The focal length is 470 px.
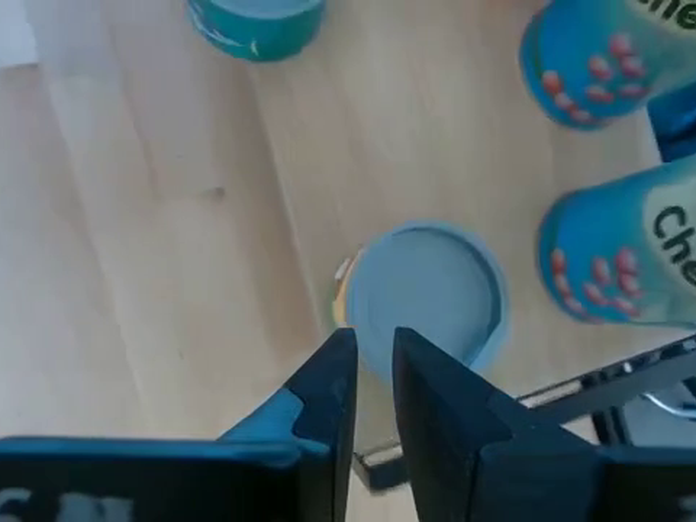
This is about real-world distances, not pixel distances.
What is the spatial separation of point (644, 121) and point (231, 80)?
0.270 m

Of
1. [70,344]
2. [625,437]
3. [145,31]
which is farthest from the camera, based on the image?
[625,437]

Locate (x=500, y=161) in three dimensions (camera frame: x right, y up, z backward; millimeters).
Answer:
(73, 47, -227)

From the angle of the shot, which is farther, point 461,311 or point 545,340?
point 545,340

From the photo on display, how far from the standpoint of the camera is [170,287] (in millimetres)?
325

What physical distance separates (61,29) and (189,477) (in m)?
0.393

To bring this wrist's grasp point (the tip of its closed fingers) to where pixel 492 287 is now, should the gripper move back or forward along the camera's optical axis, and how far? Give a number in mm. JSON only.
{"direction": "forward", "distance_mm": 75}

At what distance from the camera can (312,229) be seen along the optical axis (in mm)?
203

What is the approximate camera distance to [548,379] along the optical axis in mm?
225

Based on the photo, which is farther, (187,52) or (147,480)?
(187,52)

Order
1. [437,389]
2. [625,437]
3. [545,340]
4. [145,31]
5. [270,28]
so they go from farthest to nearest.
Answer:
[625,437] > [145,31] > [545,340] > [270,28] > [437,389]

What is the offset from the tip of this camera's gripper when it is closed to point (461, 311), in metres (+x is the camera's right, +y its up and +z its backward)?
(0.038, 0.001, -0.073)

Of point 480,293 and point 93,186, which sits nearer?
point 480,293

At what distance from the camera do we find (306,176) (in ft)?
0.672

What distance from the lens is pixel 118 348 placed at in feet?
1.024

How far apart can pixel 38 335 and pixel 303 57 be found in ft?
0.822

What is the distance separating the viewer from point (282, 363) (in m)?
0.339

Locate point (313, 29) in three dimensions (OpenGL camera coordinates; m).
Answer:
(-0.015, 0.098, -0.199)

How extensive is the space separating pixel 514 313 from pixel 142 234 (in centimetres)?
24.8

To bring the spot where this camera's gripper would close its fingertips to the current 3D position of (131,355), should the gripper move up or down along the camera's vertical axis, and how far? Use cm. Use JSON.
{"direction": "down", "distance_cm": 4.5}

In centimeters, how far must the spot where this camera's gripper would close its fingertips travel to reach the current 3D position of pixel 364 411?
9.4

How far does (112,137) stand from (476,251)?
273 mm

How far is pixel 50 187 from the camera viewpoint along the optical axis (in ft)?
1.024

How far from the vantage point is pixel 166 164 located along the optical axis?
0.333 metres

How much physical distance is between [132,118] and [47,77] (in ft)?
0.208

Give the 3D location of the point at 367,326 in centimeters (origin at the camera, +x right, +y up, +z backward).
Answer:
(0.7, -2.4, -17.1)

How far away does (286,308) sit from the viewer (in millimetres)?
344
